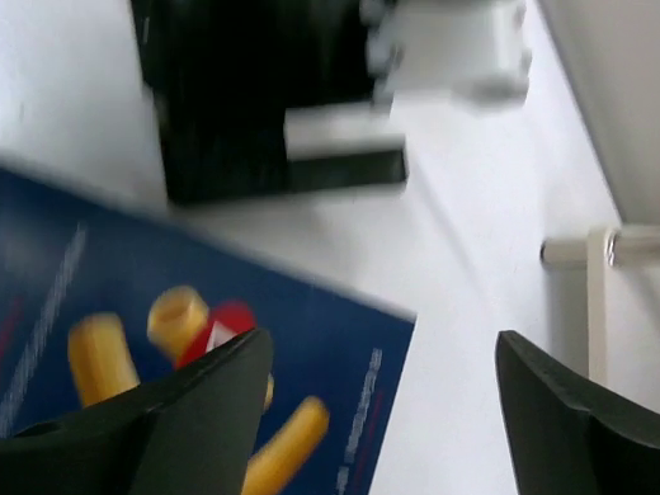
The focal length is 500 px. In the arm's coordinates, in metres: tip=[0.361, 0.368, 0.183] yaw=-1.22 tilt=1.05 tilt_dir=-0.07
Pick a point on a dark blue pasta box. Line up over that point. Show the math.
Dark blue pasta box: pixel (72, 262)
Going straight down, the gripper lands at: (272, 327)
Error right in the image ≈ -0.077 m
Error up in the image ≈ 0.026 m
Image right, in the arm's axes = (cos(yaw), sin(yaw)) = (cos(-1.22), sin(-1.22)) = (0.344, -0.939)
Image up, in the arm's axes = (-sin(yaw), cos(yaw)) = (0.939, 0.344)
Move = error right × image right + error up × image up = -0.077 × (0.344, -0.939) + 0.026 × (0.939, 0.344) = (-0.002, 0.081) m
New position = tip + move = (0.361, 0.368) + (-0.002, 0.081) = (0.359, 0.449) m
Length of the move = √((-0.002)² + 0.081²) = 0.081 m
Lined up before the move (within 0.02 m)? 0.081 ≥ 0.02, so no
